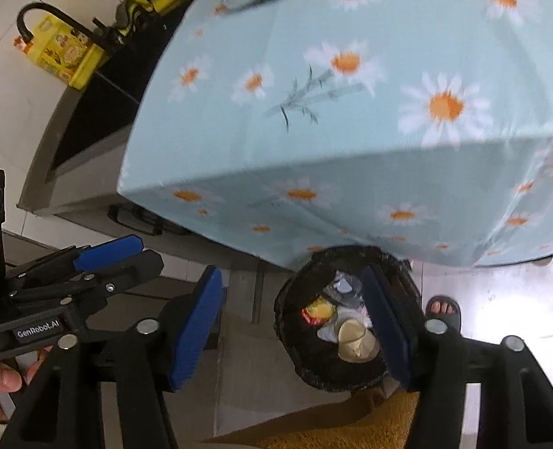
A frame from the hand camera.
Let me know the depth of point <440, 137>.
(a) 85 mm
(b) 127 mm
b
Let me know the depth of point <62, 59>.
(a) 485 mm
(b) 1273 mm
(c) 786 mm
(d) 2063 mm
a
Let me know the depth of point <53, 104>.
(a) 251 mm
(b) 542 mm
b
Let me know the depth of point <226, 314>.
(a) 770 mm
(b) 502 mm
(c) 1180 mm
c
